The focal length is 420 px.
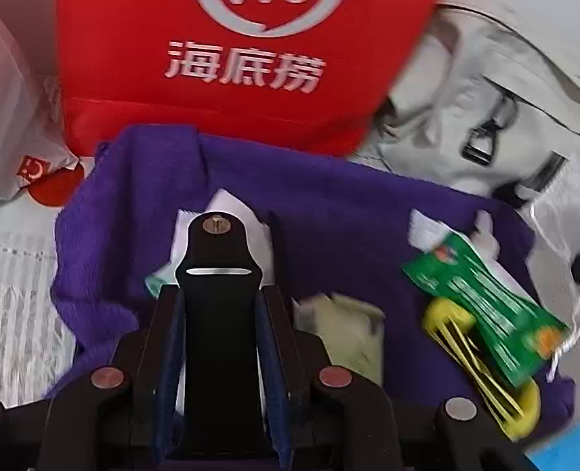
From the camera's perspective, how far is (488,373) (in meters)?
0.23

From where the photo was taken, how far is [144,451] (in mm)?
66

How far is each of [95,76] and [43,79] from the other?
5.1cm

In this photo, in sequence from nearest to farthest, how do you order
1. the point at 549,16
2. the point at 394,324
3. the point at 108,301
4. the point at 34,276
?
the point at 108,301 < the point at 34,276 < the point at 394,324 < the point at 549,16

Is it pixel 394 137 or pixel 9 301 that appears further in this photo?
pixel 394 137

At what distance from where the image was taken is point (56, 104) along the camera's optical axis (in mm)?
247

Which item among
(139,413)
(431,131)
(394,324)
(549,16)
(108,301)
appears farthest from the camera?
(549,16)

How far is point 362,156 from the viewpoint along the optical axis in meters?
0.38

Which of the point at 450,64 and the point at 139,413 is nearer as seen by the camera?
the point at 139,413

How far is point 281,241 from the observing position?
27.1 centimetres

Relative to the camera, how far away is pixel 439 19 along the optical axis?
27.8 centimetres

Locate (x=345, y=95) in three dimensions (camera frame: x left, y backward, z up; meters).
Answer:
(-0.040, -0.274, 0.094)

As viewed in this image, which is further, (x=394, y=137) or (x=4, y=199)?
(x=394, y=137)

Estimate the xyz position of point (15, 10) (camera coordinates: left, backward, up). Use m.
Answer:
(0.200, -0.226, 0.167)

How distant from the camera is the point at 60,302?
171mm

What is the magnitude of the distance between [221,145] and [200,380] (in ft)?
0.61

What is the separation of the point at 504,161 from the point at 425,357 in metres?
0.17

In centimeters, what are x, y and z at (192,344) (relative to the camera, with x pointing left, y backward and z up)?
(2.8, -11.7, -3.2)

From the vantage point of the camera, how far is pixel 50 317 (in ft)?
0.66

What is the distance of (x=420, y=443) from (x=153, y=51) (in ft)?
0.74

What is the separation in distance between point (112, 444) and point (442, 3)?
0.33 meters

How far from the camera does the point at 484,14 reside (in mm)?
253

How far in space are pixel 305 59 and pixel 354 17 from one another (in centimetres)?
4.1
